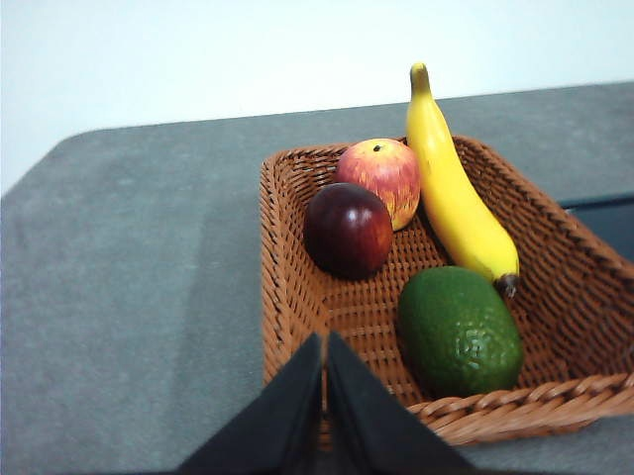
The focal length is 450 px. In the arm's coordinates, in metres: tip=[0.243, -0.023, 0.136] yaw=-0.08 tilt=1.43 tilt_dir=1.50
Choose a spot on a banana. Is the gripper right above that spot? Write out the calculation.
Banana: at (452, 193)
Going straight down, the gripper lands: below the image
Error right in the image: about 0.094 m
Error up in the image: about 0.222 m
Image right, in the arm's axes = (cos(yaw), sin(yaw)) = (cos(-0.08), sin(-0.08)) = (0.997, -0.080)
Image up, in the arm's axes = (-sin(yaw), cos(yaw)) = (0.080, 0.997)
Move = error right * image right + error up * image up = 0.094 * (0.997, -0.080) + 0.222 * (0.080, 0.997) = (0.111, 0.214) m
New position = tip + move = (0.243, -0.023) + (0.111, 0.214) = (0.354, 0.191) m
Distance to move = sqrt(0.111^2 + 0.214^2) = 0.241 m
Lined up (within 0.02 m)? 0.241 >= 0.02, so no
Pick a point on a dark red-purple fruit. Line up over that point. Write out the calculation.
Dark red-purple fruit: at (347, 229)
Going straight down, the gripper lands: below the image
Error right in the image: about 0.011 m
Error up in the image: about 0.169 m
Image right, in the arm's axes = (cos(yaw), sin(yaw)) = (cos(-0.08), sin(-0.08)) = (0.997, -0.080)
Image up, in the arm's axes = (-sin(yaw), cos(yaw)) = (0.080, 0.997)
Move = error right * image right + error up * image up = 0.011 * (0.997, -0.080) + 0.169 * (0.080, 0.997) = (0.024, 0.168) m
New position = tip + move = (0.243, -0.023) + (0.024, 0.168) = (0.267, 0.145) m
Distance to move = sqrt(0.024^2 + 0.168^2) = 0.170 m
Lined up before the move (within 0.02 m)? 0.170 >= 0.02, so no
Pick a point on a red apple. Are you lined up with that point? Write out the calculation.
Red apple: at (381, 176)
Going straight down, the gripper lands: below the image
Error right in the image: about 0.040 m
Error up in the image: about 0.223 m
Image right, in the arm's axes = (cos(yaw), sin(yaw)) = (cos(-0.08), sin(-0.08)) = (0.997, -0.080)
Image up, in the arm's axes = (-sin(yaw), cos(yaw)) = (0.080, 0.997)
Move = error right * image right + error up * image up = 0.040 * (0.997, -0.080) + 0.223 * (0.080, 0.997) = (0.058, 0.219) m
New position = tip + move = (0.243, -0.023) + (0.058, 0.219) = (0.301, 0.196) m
Distance to move = sqrt(0.058^2 + 0.219^2) = 0.227 m
Lined up (within 0.02 m)? 0.227 >= 0.02, so no
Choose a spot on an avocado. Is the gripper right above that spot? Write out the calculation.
Avocado: at (461, 332)
Going straight down, the gripper lands: below the image
Error right in the image: about 0.061 m
Error up in the image: about 0.074 m
Image right, in the arm's axes = (cos(yaw), sin(yaw)) = (cos(-0.08), sin(-0.08)) = (0.997, -0.080)
Image up, in the arm's axes = (-sin(yaw), cos(yaw)) = (0.080, 0.997)
Move = error right * image right + error up * image up = 0.061 * (0.997, -0.080) + 0.074 * (0.080, 0.997) = (0.067, 0.069) m
New position = tip + move = (0.243, -0.023) + (0.067, 0.069) = (0.310, 0.046) m
Distance to move = sqrt(0.067^2 + 0.069^2) = 0.096 m
Lined up (within 0.02 m)? 0.096 >= 0.02, so no
